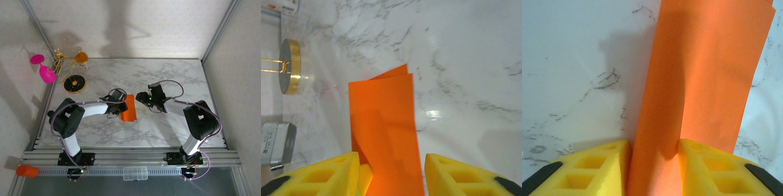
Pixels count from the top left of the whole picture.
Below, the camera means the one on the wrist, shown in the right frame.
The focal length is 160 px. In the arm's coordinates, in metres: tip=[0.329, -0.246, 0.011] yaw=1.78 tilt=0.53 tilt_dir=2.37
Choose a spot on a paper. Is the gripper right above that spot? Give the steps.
Paper: pixel (705, 73)
Spot straight below the gripper: (653, 147)
Offset right in the picture ≈ 0.036 m
Offset up in the picture ≈ 0.043 m
Picture right, in the arm's axes = (cos(yaw), sin(yaw)) = (cos(1.78), sin(1.78)) = (-0.208, 0.978)
Picture up, in the arm's axes = (-sin(yaw), cos(yaw)) = (-0.978, -0.208)
Move = offset right × picture right + offset up × picture up = 0.036 × (-0.208, 0.978) + 0.043 × (-0.978, -0.208) = (-0.050, 0.026) m
Goal = tip + move = (0.329, -0.246) + (-0.050, 0.026) = (0.279, -0.220) m
Distance to move = √((-0.050)² + 0.026²) = 0.056 m
Lined up (within 0.02 m)? 0.056 ≥ 0.02, so no
